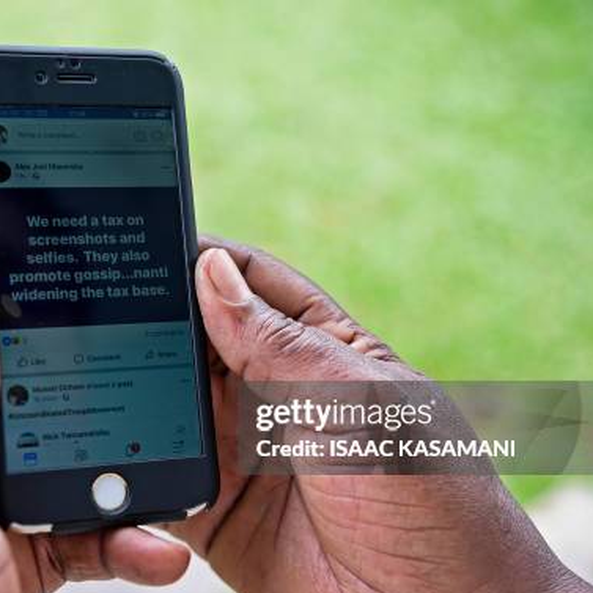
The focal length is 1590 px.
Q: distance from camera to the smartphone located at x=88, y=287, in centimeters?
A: around 46.0 centimeters
